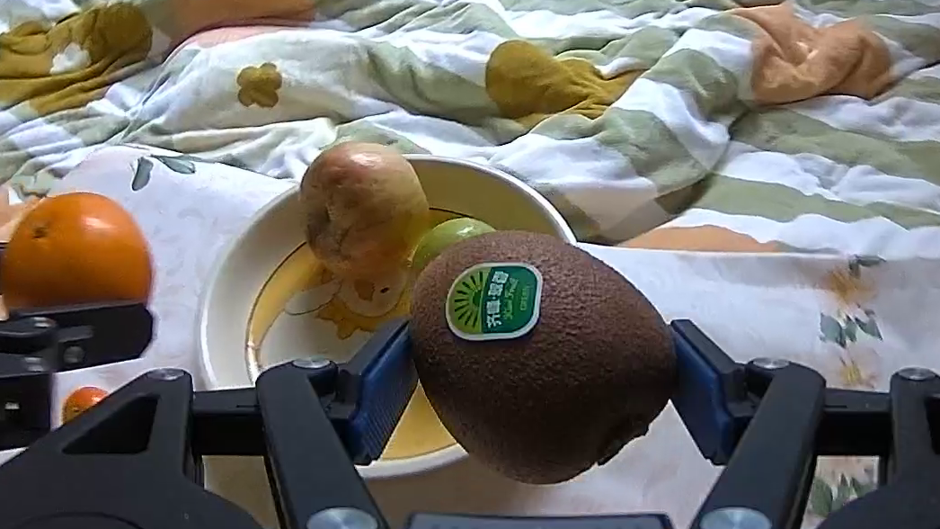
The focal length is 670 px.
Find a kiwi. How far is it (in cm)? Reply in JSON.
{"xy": [544, 405], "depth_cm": 11.1}
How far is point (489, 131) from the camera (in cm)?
74.5
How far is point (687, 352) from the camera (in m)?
0.118
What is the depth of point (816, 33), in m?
0.824
